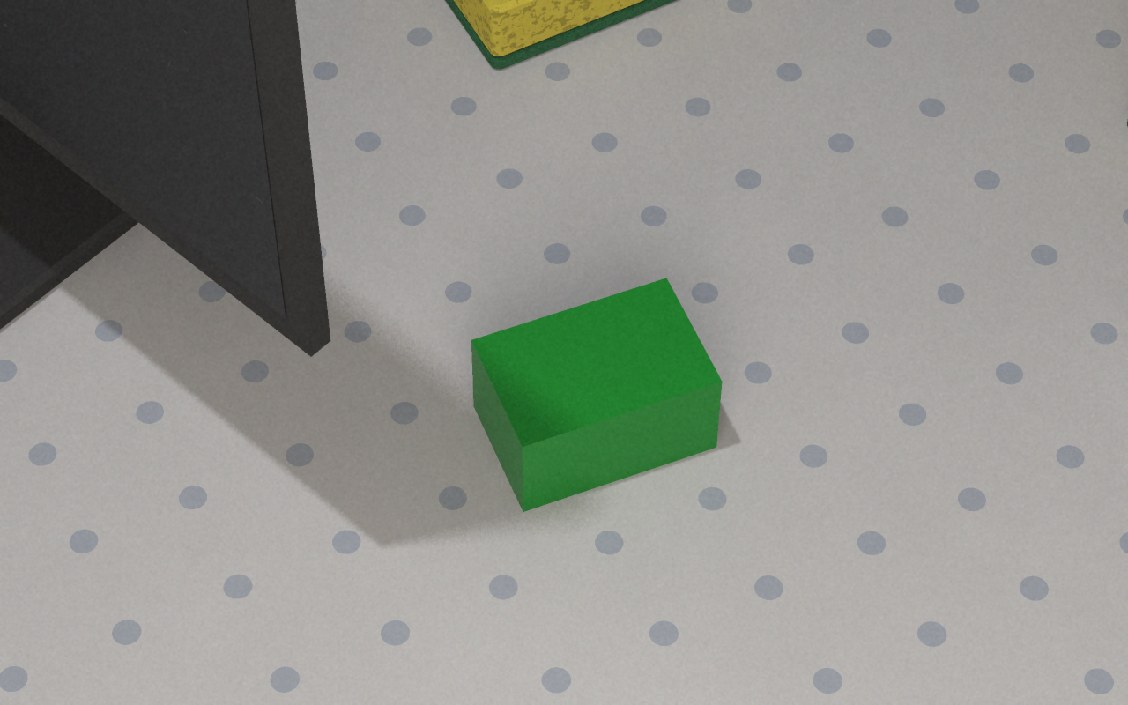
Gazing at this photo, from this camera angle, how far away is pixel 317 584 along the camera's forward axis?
906 mm

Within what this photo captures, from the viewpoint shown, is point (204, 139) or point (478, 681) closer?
point (204, 139)

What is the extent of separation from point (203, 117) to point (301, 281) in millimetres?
56

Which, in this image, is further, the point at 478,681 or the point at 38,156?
the point at 38,156

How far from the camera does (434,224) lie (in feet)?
3.26

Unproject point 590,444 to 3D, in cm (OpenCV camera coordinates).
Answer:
(0.9, 2.9, 90.6)

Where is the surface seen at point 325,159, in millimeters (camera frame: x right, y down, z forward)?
(-85, -69, 1011)

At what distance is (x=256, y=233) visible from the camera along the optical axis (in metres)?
0.80

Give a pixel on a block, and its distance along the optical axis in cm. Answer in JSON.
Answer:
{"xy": [596, 394], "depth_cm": 90.4}

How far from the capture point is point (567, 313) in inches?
36.35

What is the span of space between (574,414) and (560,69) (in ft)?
0.61

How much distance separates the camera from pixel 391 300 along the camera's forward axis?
3.193ft

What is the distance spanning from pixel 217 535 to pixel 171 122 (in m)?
0.18

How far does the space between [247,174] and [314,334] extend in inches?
2.45

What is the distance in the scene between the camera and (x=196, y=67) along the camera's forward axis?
75.7cm

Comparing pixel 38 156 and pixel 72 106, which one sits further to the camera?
pixel 38 156

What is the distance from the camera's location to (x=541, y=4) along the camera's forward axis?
1019 millimetres

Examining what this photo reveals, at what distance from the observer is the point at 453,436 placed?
940 millimetres
